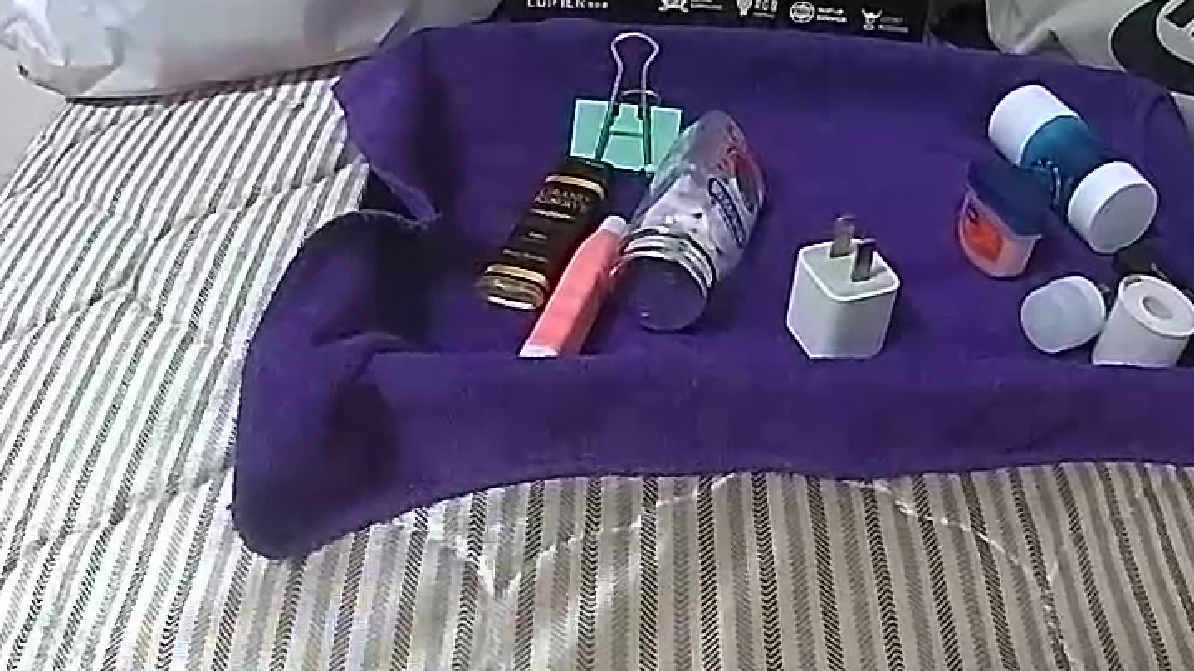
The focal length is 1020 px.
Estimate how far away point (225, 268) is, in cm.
34.1
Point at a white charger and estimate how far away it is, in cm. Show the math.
Location: (842, 289)
Edge pixels: (793, 281), (894, 300)
Size in the image = sqrt((894 - 793)^2 + (300 - 281)^2) = 103 px
Actual size ≈ 3.2 cm
Depth = focal length * actual size / size in the image = 1020 * 3.2 / 103 = 31.7 cm
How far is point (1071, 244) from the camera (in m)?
0.374
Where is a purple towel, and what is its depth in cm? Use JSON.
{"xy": [391, 394], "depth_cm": 26.1}
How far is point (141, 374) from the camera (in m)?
0.306
